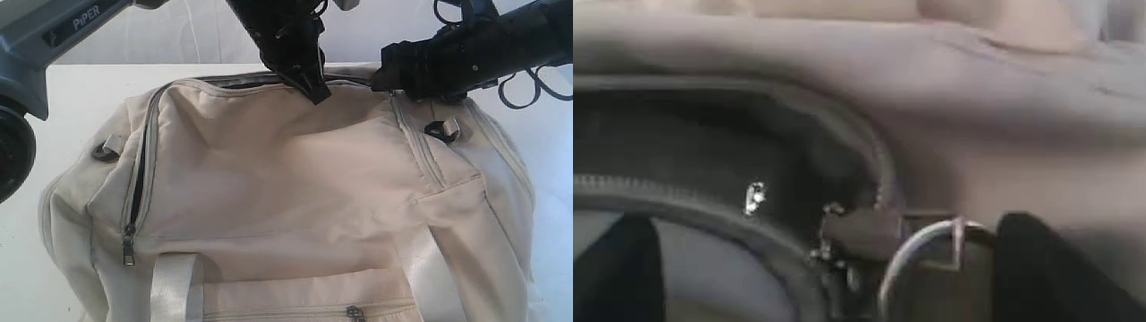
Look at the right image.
Question: gripper has to go left to reach the duffel bag at x=1038, y=119?
Answer: no

Question: How far should I advance the hand so its fingertips are level with the duffel bag at x=1038, y=119?
Answer: around 1.2 cm

Question: From the end effector's own viewpoint, up or down to point at the duffel bag at x=1038, y=119?
Answer: up

